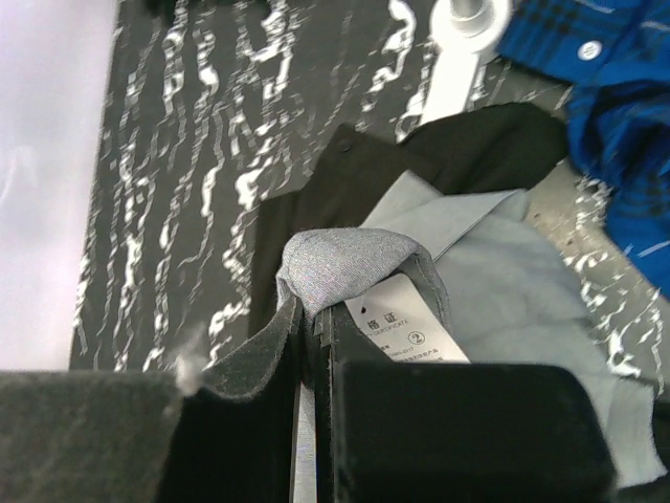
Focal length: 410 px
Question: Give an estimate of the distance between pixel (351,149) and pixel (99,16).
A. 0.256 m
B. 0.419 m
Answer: B

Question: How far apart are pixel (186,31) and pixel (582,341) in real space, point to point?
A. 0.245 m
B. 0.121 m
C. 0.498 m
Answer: C

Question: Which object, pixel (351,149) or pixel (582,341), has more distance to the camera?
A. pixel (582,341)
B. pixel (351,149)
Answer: B

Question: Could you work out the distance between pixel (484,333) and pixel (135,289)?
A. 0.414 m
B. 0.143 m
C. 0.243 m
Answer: A

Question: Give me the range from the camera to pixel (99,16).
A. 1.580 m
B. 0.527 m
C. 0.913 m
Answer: B

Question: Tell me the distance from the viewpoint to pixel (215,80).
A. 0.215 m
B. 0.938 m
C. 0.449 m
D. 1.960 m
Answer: C

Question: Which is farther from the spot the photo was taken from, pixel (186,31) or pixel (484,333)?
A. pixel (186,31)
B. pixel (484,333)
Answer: A

